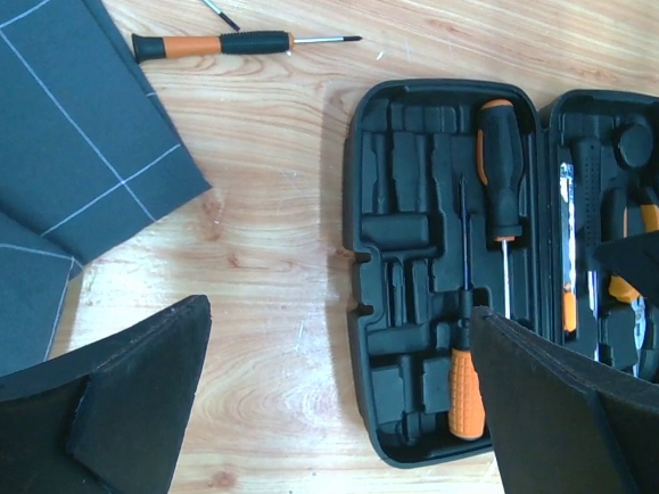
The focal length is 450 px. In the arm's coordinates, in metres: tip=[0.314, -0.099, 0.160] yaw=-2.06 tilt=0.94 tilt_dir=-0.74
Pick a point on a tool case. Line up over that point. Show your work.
Tool case: at (412, 137)
Spot straight below the gripper: (267, 287)
Gap right in the image ≈ 0.088 m
Gap up in the image ≈ 0.100 m
Image right, in the arm's axes = (cos(yaw), sin(yaw)) = (cos(-2.06), sin(-2.06)) = (-0.470, -0.883)
Image up, in the arm's axes = (-sin(yaw), cos(yaw)) = (0.883, -0.470)
Move = gap right × image right + gap up × image up = 0.088 × (-0.470, -0.883) + 0.100 × (0.883, -0.470) = (0.047, -0.125) m
Goal = tip + move = (0.314, -0.099) + (0.047, -0.125) = (0.361, -0.224) m
Length of the move = √(0.047² + (-0.125)²) = 0.134 m
Already lined up (within 0.02 m)? 0.134 ≥ 0.02, so no
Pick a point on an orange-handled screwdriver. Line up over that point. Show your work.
Orange-handled screwdriver: at (467, 408)
Spot straight below the gripper: (267, 287)
Gap right in the image ≈ 0.137 m
Gap up in the image ≈ -0.081 m
Image right, in the arm's axes = (cos(yaw), sin(yaw)) = (cos(-2.06), sin(-2.06)) = (-0.470, -0.883)
Image up, in the arm's axes = (-sin(yaw), cos(yaw)) = (0.883, -0.470)
Move = gap right × image right + gap up × image up = 0.137 × (-0.470, -0.883) + (-0.081) × (0.883, -0.470) = (-0.136, -0.083) m
Goal = tip + move = (0.314, -0.099) + (-0.136, -0.083) = (0.178, -0.182) m
Length of the move = √((-0.136)² + (-0.083)²) = 0.159 m
Already lined up (within 0.02 m)? 0.159 ≥ 0.02, so no
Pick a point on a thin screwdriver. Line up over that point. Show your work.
Thin screwdriver: at (247, 41)
Spot straight below the gripper: (267, 287)
Gap right in the image ≈ -0.019 m
Gap up in the image ≈ 0.149 m
Image right, in the arm's axes = (cos(yaw), sin(yaw)) = (cos(-2.06), sin(-2.06)) = (-0.470, -0.883)
Image up, in the arm's axes = (-sin(yaw), cos(yaw)) = (0.883, -0.470)
Move = gap right × image right + gap up × image up = -0.019 × (-0.470, -0.883) + 0.149 × (0.883, -0.470) = (0.140, -0.053) m
Goal = tip + move = (0.314, -0.099) + (0.140, -0.053) = (0.454, -0.152) m
Length of the move = √(0.140² + (-0.053)²) = 0.150 m
Already lined up (within 0.02 m)? 0.150 ≥ 0.02, so no
